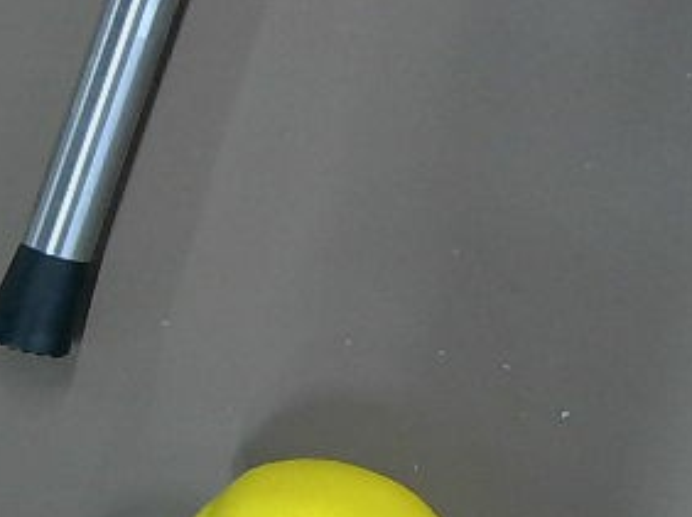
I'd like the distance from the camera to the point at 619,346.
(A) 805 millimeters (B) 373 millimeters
B
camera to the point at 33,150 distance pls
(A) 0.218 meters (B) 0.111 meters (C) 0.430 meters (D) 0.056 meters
C
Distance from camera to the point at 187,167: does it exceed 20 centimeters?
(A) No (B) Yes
B
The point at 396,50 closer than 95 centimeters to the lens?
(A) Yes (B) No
A
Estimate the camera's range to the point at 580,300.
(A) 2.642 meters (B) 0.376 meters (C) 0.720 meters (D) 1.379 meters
B
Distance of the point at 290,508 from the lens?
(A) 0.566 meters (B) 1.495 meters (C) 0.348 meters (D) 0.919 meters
C
